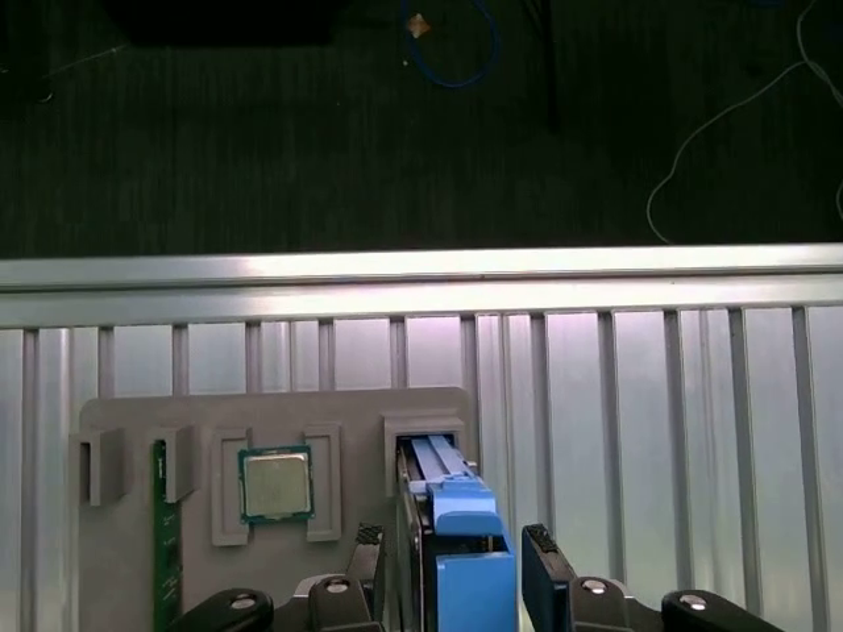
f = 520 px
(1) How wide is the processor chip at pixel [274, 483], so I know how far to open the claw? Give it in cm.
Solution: 3.5
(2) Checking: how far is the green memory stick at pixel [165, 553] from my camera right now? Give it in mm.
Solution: 251
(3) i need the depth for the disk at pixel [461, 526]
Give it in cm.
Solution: 13.1
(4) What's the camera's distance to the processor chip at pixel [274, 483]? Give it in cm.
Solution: 26.1
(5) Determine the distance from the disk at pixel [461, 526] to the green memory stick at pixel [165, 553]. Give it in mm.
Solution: 191
